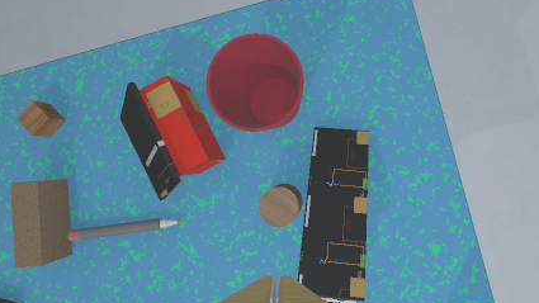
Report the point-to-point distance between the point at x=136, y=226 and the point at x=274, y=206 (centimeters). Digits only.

17.7

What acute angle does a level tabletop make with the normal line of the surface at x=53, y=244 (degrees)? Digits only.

0

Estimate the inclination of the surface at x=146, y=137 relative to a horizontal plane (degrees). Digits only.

50

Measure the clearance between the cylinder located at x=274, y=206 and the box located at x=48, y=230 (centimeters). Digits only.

24.8

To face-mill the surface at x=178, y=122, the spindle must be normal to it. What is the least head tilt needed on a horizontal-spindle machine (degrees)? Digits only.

90

